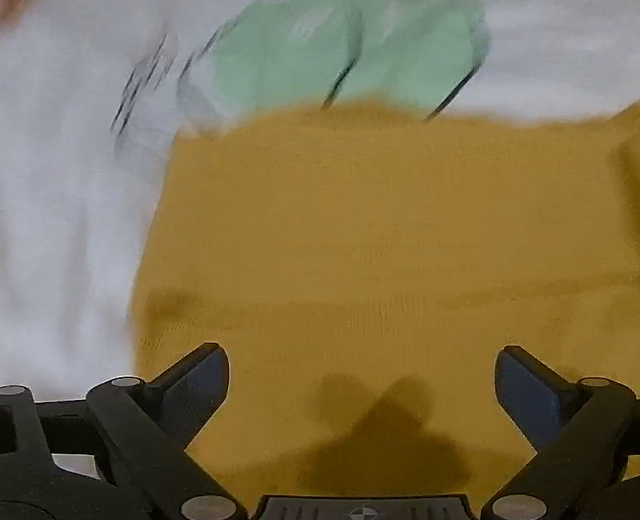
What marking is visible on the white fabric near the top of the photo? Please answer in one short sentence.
It bears a pale green printed design with dark lines.

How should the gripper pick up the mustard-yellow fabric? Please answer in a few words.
Pinch a fold or edge gently.

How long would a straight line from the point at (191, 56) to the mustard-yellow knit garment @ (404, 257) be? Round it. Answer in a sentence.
The direct distance between the point at (191, 56) and the mustard-yellow knit garment @ (404, 257) works out to 10 inches.

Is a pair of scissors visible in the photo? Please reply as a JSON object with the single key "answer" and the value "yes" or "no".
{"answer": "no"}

